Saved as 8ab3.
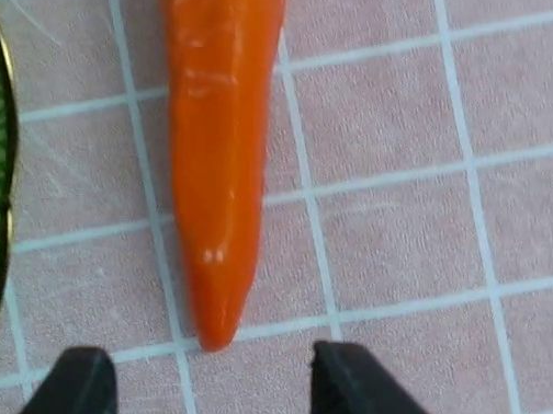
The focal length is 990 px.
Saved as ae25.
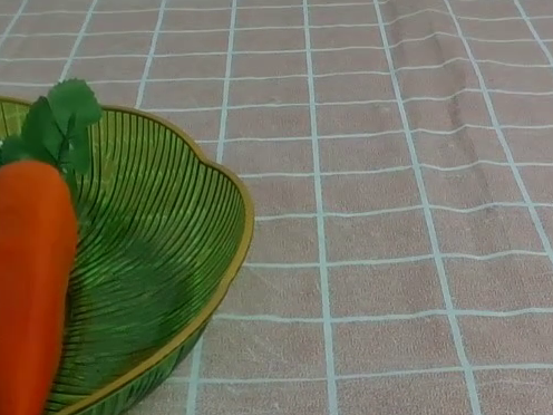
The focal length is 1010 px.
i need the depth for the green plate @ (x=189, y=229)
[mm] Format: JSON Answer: {"answer_mm": 404}
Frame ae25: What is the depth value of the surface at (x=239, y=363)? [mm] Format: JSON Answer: {"answer_mm": 358}
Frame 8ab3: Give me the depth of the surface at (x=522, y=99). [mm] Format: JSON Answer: {"answer_mm": 306}
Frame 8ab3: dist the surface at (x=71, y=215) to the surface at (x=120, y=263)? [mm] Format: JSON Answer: {"answer_mm": 21}
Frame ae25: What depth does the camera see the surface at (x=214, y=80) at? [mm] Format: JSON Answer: {"answer_mm": 580}
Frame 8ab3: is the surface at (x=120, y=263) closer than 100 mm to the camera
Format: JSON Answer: {"answer": false}
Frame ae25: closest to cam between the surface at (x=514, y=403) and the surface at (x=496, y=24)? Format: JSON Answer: {"answer": "surface at (x=514, y=403)"}
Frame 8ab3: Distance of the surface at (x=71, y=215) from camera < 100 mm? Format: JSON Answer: {"answer": false}
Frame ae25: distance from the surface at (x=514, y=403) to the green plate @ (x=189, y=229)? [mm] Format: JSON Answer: {"answer_mm": 146}
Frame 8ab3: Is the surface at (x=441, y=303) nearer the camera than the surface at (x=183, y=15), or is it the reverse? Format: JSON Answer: {"answer": "surface at (x=183, y=15)"}
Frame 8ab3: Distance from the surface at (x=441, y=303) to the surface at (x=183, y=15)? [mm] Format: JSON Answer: {"answer_mm": 119}
